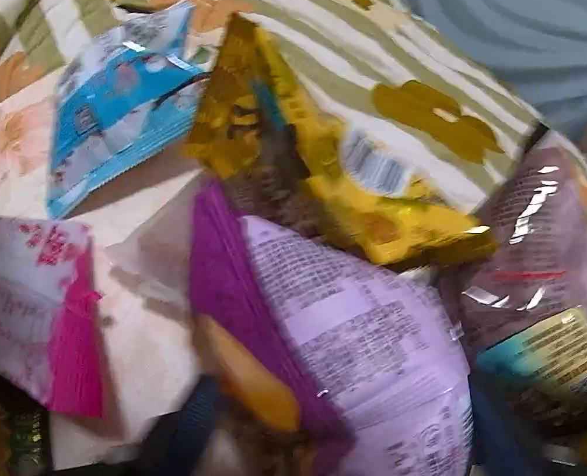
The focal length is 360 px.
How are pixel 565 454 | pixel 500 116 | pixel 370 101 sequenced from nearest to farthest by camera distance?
pixel 565 454 → pixel 370 101 → pixel 500 116

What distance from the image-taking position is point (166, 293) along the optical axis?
0.143m

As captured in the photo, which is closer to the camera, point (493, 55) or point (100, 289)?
point (100, 289)

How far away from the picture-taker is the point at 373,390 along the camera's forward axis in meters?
0.070

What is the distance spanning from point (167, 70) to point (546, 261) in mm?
187

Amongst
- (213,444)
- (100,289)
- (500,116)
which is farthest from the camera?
(500,116)

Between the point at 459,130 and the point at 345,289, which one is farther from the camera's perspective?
the point at 459,130

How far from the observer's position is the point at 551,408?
3.21 inches

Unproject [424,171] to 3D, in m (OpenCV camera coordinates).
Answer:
(0.198, -0.107, 0.521)

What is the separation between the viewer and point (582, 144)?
0.981 metres

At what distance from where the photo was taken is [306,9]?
0.746m

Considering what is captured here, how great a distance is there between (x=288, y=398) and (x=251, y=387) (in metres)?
0.012

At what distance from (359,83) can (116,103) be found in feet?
1.869

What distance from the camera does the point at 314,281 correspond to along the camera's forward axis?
84mm

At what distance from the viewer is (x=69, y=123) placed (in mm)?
155

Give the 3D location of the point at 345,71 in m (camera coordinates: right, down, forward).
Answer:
(0.092, -0.330, 0.648)

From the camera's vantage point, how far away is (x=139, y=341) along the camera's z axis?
0.143m

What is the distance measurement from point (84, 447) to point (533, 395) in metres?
0.171

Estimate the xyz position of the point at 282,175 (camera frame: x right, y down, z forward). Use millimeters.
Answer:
(-4, -18, 104)

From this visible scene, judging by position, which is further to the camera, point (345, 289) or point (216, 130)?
point (216, 130)

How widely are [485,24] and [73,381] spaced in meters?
1.492

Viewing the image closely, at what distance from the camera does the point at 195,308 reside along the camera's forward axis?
9.9 cm

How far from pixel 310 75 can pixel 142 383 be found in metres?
0.606
